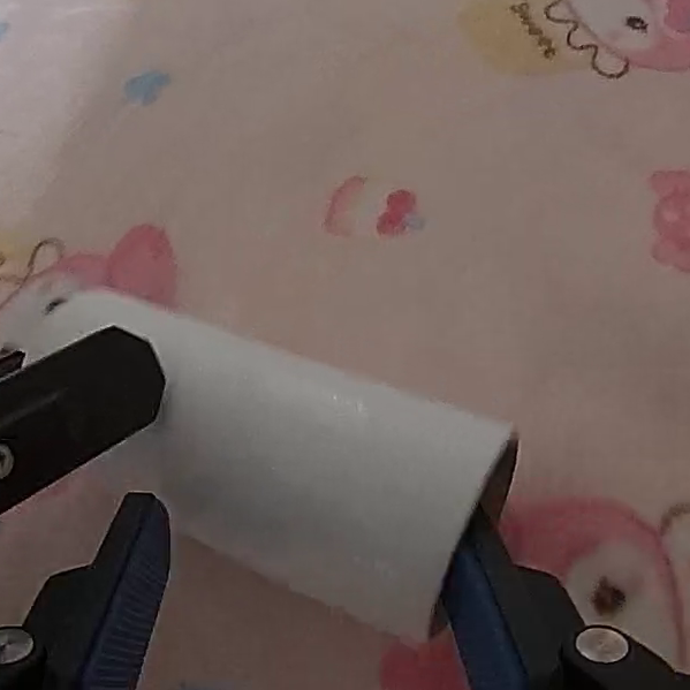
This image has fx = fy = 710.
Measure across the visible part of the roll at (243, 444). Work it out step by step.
Physical span ~ 4.0 cm
Opposite edges: (208, 547), (277, 349)
Apparent span = sqrt((277 - 208)**2 + (547 - 349)**2) = 210 px
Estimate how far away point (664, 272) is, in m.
0.15
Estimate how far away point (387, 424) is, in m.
0.12
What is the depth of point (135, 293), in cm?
19.6
